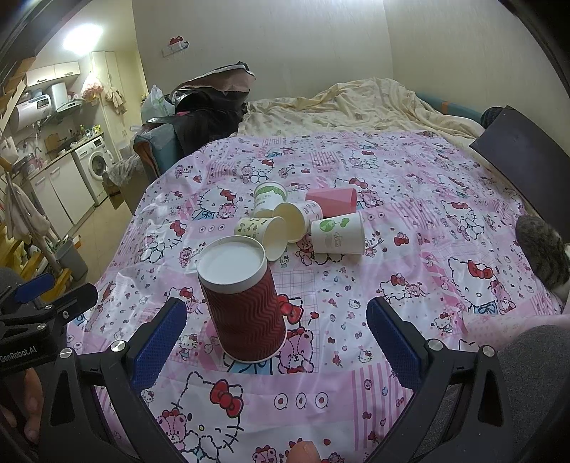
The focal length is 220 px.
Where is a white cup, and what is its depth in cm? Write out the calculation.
Location: (338, 233)
Opposite edges: (311, 236), (364, 232)
Size in pixels = √((364 - 311)² + (236 - 232)²) = 53 px
Actual size ≈ 8.2 cm
Depth = focal length · actual size / size in pixels = 220 · 8.2 / 53 = 34.0 cm
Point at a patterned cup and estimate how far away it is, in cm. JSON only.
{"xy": [298, 217], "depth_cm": 35.2}
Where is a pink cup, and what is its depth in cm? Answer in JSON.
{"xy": [331, 201], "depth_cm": 39.7}
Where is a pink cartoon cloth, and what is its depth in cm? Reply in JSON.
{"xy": [410, 256], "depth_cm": 31.3}
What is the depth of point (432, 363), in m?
0.052
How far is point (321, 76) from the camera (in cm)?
136.3
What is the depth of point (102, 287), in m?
0.349
